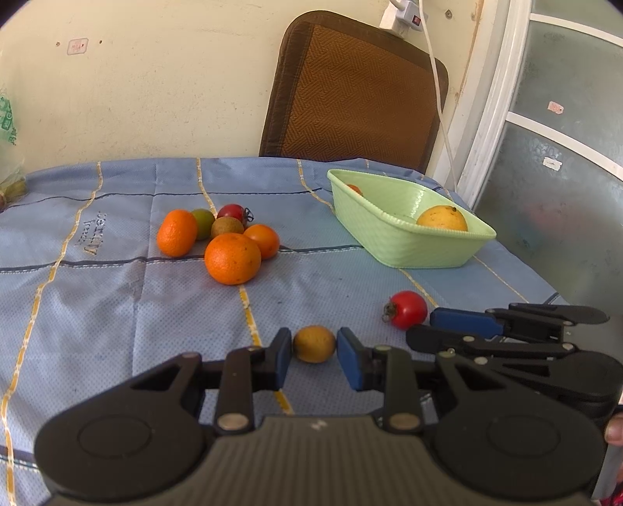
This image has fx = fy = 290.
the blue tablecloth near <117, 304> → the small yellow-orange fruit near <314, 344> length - 13cm
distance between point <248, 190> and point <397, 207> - 22cm
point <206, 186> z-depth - 38cm
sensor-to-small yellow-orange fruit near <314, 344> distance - 15cm
